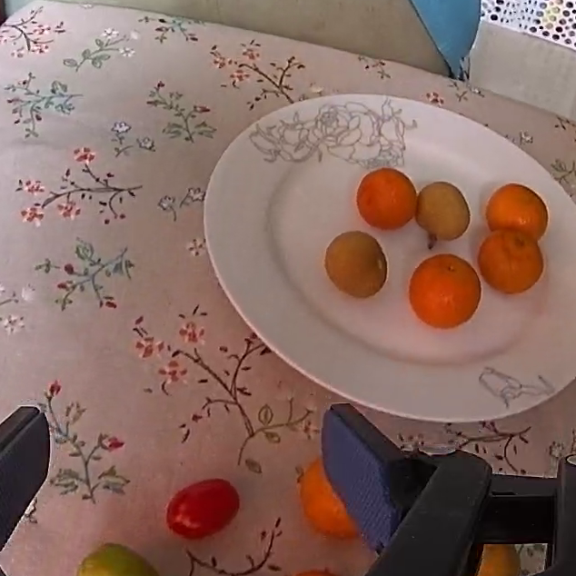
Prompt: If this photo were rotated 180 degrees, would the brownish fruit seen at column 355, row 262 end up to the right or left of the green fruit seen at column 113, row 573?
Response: Left

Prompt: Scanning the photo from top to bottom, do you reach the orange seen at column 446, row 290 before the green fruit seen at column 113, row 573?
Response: Yes

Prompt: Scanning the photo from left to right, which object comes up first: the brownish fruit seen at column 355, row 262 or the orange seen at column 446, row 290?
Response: The brownish fruit

